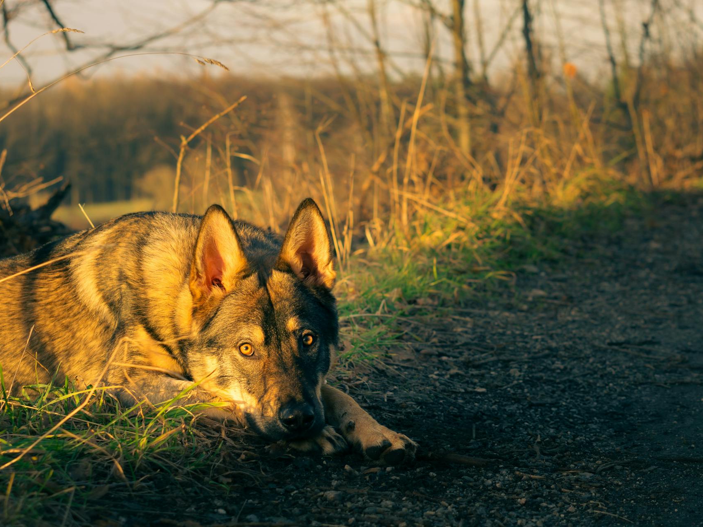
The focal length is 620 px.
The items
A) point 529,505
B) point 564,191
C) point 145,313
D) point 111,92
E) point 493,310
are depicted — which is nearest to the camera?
point 529,505

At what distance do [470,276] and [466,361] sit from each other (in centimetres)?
208

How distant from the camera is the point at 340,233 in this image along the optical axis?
26.7 ft

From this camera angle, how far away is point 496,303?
6306 mm

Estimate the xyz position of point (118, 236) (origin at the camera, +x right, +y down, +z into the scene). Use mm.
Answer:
(-1449, -165, 3864)

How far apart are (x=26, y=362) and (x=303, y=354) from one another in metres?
1.72

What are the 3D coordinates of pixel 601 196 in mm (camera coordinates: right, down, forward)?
(4209, -1129, 10451)

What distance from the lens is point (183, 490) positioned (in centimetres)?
264

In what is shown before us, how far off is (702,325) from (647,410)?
2.31m

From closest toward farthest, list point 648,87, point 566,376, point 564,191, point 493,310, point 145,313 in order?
point 145,313, point 566,376, point 493,310, point 564,191, point 648,87

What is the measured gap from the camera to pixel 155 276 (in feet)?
11.7

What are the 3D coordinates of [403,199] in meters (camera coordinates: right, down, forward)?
(0.61, -0.75, 7.26)

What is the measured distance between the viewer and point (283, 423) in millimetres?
2962

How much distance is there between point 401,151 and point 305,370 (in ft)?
23.0

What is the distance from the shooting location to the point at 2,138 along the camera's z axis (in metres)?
23.0

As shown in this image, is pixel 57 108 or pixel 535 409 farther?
pixel 57 108

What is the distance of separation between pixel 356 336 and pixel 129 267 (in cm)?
188

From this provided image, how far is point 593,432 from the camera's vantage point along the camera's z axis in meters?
3.69

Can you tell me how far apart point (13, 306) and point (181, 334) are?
120 centimetres

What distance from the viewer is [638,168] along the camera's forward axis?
44.3 feet

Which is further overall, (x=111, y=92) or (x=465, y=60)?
(x=111, y=92)

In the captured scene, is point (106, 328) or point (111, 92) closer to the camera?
point (106, 328)

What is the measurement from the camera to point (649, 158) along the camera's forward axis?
44.4ft
